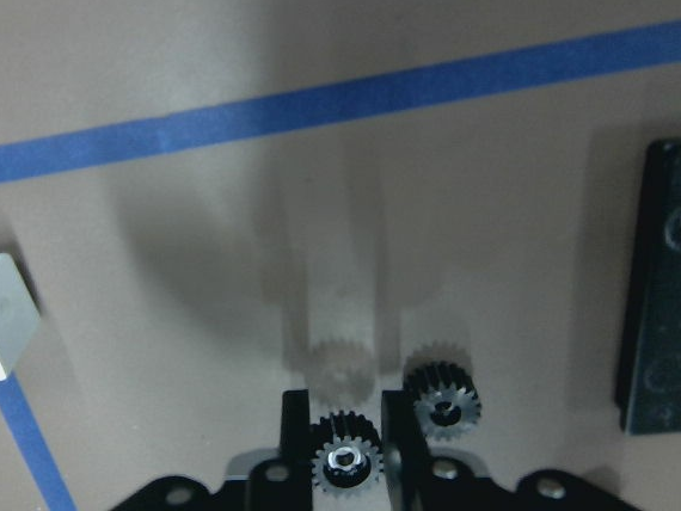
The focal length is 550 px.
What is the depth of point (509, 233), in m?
0.15
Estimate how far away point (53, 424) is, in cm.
17.7
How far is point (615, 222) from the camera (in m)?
0.15
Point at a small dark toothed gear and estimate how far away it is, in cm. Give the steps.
Pixel: (440, 388)
Endpoints: (429, 363), (460, 435)
Apparent size = sqrt((460 - 429)^2 + (435 - 363)^2) = 78 px
Physical size ≈ 2.4 cm
Distance = focal length * physical size / apparent size = 550 * 2.4 / 78 = 16.9 cm
